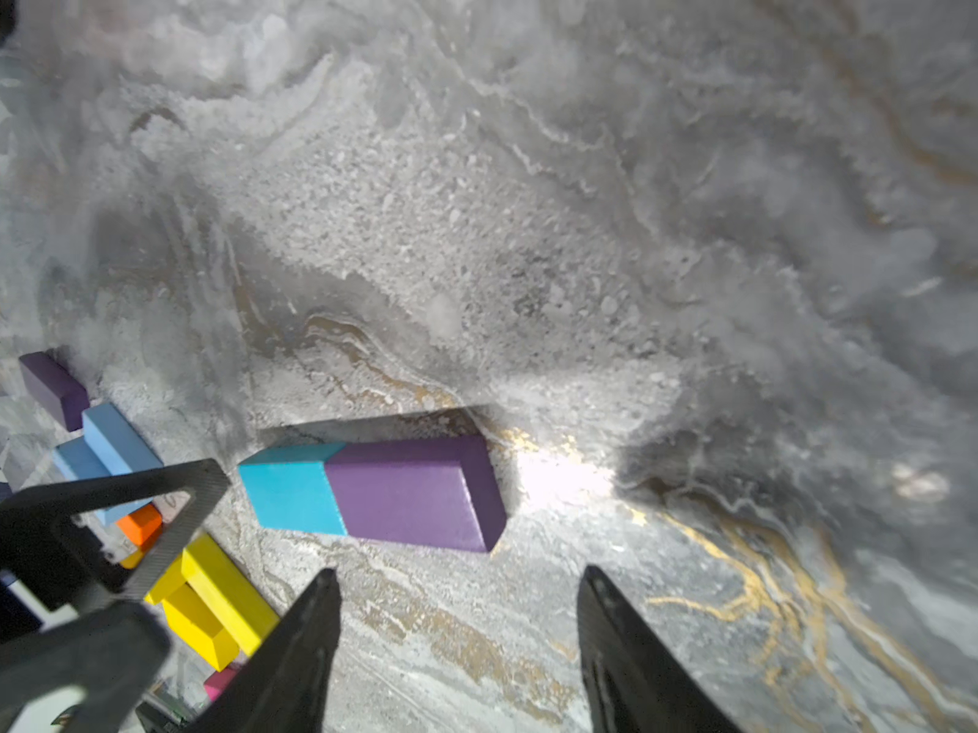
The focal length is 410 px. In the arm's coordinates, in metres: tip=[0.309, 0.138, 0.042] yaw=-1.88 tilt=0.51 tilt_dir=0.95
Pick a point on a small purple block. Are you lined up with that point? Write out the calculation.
Small purple block: at (417, 492)
Where the gripper would land: (525, 499)
Offset right in the picture ≈ -0.029 m
Offset up in the picture ≈ 0.002 m
Picture right, in the arm's axes = (cos(yaw), sin(yaw)) = (cos(-1.88), sin(-1.88)) = (-0.304, -0.953)
Picture up, in the arm's axes = (-sin(yaw), cos(yaw)) = (0.953, -0.304)
Move = offset right × picture right + offset up × picture up = -0.029 × (-0.304, -0.953) + 0.002 × (0.953, -0.304) = (0.011, 0.027) m
Target = tip + move = (0.309, 0.138) + (0.011, 0.027) = (0.320, 0.165) m
Distance to move = √(0.011² + 0.027²) = 0.029 m
Lined up (within 0.02 m)? 0.029 ≥ 0.02, so no
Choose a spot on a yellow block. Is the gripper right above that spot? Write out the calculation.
Yellow block: at (217, 581)
Where the gripper would land: (525, 499)
Offset right in the picture ≈ -0.180 m
Offset up in the picture ≈ -0.111 m
Picture right, in the arm's axes = (cos(yaw), sin(yaw)) = (cos(-1.88), sin(-1.88)) = (-0.304, -0.953)
Picture up, in the arm's axes = (-sin(yaw), cos(yaw)) = (0.953, -0.304)
Move = offset right × picture right + offset up × picture up = -0.180 × (-0.304, -0.953) + (-0.111) × (0.953, -0.304) = (-0.051, 0.205) m
Target = tip + move = (0.309, 0.138) + (-0.051, 0.205) = (0.258, 0.343) m
Distance to move = √((-0.051)² + 0.205²) = 0.211 m
Lined up (within 0.02 m)? 0.211 ≥ 0.02, so no
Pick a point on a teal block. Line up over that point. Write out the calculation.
Teal block: at (282, 474)
Where the gripper would land: (525, 499)
Offset right in the picture ≈ -0.093 m
Offset up in the picture ≈ -0.012 m (measured in the arm's xy plane; from this camera angle, the point appears above the landing spot)
Picture right, in the arm's axes = (cos(yaw), sin(yaw)) = (cos(-1.88), sin(-1.88)) = (-0.304, -0.953)
Picture up, in the arm's axes = (-sin(yaw), cos(yaw)) = (0.953, -0.304)
Move = offset right × picture right + offset up × picture up = -0.093 × (-0.304, -0.953) + (-0.012) × (0.953, -0.304) = (0.017, 0.092) m
Target = tip + move = (0.309, 0.138) + (0.017, 0.092) = (0.326, 0.230) m
Distance to move = √(0.017² + 0.092²) = 0.094 m
Already lined up (within 0.02 m)? 0.094 ≥ 0.02, so no
